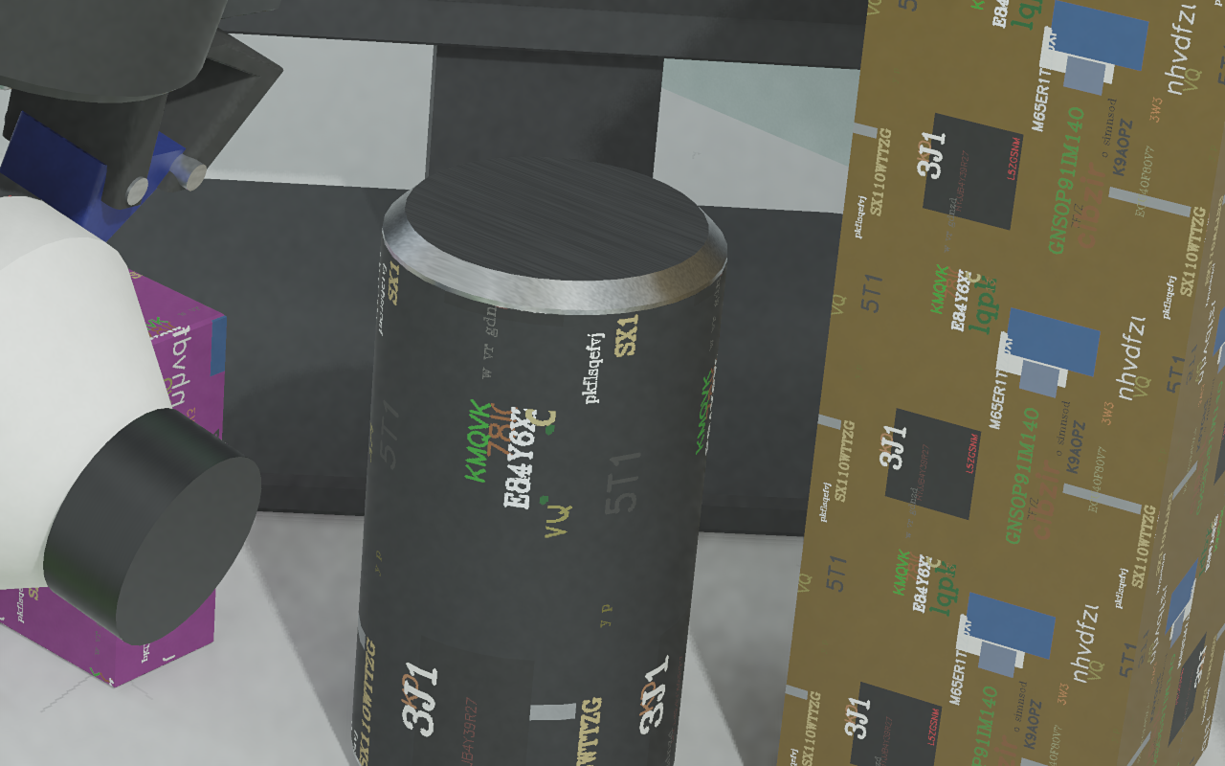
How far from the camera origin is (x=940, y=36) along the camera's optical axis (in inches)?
25.98

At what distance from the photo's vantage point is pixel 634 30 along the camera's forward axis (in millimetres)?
879

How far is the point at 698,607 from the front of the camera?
81.9 cm

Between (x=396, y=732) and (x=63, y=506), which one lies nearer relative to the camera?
(x=63, y=506)

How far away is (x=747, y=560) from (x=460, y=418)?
0.548 feet

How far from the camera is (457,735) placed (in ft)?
2.35

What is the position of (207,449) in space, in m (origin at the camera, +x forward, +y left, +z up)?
(0.495, 0.054, -0.009)

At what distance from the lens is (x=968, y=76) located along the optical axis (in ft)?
2.17

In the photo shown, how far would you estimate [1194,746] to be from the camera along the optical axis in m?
0.77

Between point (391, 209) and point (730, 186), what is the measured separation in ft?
1.11

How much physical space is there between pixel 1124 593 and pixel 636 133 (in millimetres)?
254

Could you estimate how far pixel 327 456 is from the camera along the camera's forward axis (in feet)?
2.78

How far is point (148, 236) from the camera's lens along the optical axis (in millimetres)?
948

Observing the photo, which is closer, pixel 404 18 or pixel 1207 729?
pixel 1207 729

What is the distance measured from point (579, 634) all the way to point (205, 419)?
10.2 cm

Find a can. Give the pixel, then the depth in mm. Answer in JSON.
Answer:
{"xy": [535, 466], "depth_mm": 688}

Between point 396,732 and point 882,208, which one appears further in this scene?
point 396,732

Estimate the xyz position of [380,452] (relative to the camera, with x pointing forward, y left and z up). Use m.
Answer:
(0.709, 0.045, -0.013)
